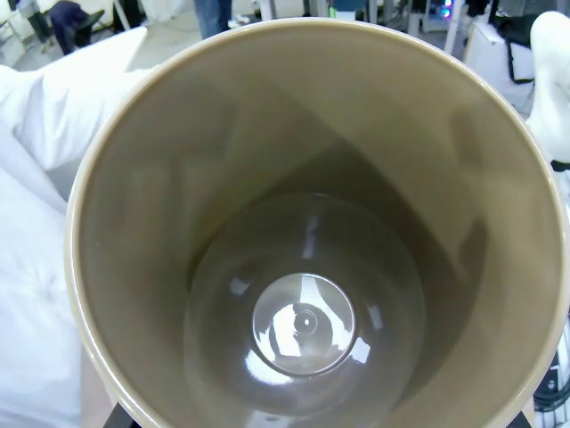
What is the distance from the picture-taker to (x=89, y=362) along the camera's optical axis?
1.182ft

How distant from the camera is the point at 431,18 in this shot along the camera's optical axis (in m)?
2.346

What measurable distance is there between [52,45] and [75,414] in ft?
15.120

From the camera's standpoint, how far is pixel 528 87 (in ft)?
5.345

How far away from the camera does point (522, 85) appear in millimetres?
1619

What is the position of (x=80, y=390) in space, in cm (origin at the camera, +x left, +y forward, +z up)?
(28.4, 34.2, -23.8)

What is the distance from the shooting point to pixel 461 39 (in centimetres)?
218.2

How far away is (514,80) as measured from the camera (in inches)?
62.80

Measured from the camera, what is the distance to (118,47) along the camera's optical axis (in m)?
0.871

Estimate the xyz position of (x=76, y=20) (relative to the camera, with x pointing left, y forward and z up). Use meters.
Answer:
(2.236, 2.473, 2.124)

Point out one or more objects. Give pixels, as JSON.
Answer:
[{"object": "brown tumbler", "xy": [303, 251]}]

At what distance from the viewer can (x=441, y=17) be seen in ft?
7.635
